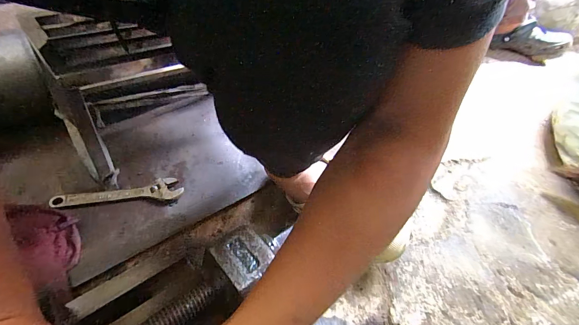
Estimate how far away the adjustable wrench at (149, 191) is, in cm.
49.9
